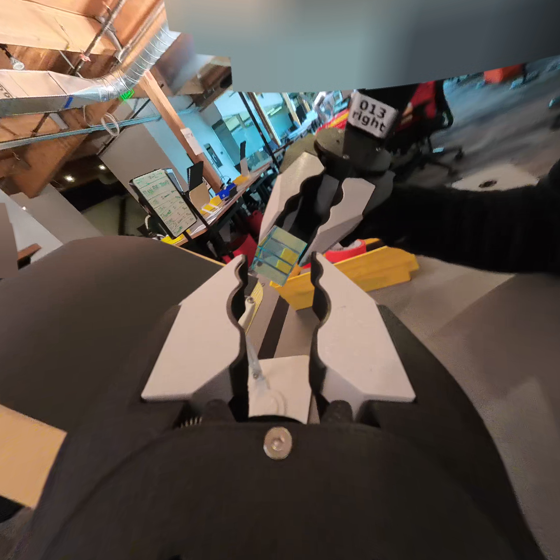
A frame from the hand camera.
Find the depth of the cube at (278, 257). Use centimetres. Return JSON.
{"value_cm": 15}
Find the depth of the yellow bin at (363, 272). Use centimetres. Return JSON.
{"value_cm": 47}
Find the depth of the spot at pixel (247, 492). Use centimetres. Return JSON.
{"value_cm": 4}
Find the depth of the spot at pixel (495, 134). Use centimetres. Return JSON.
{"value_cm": 224}
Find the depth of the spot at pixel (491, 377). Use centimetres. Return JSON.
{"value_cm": 28}
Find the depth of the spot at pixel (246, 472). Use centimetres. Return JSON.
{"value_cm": 5}
